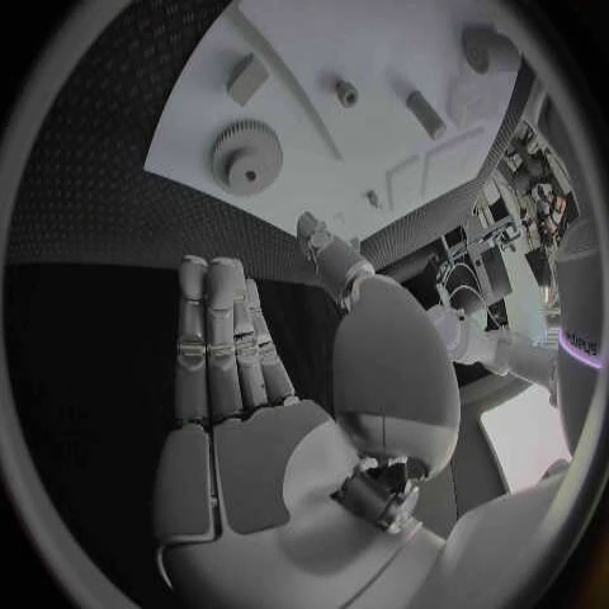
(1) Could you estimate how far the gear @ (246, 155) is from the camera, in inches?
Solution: It's 4.1 inches away.
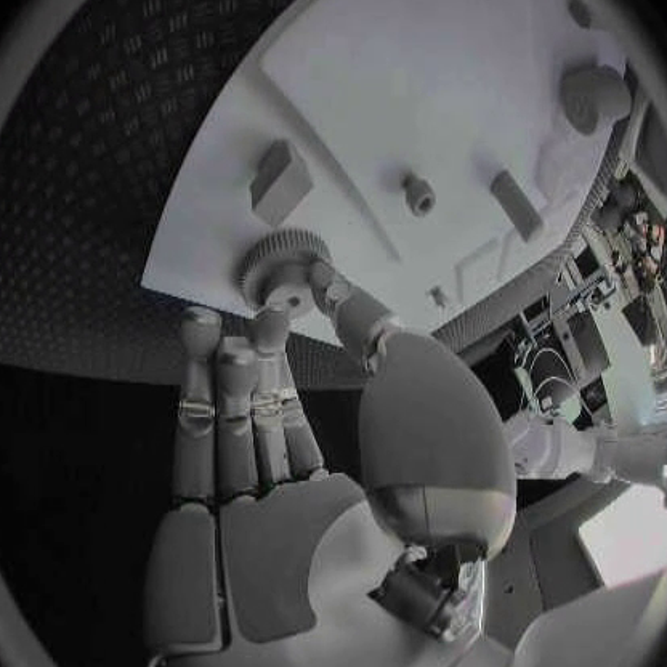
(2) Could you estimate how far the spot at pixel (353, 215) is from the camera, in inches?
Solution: It's 4.7 inches away.
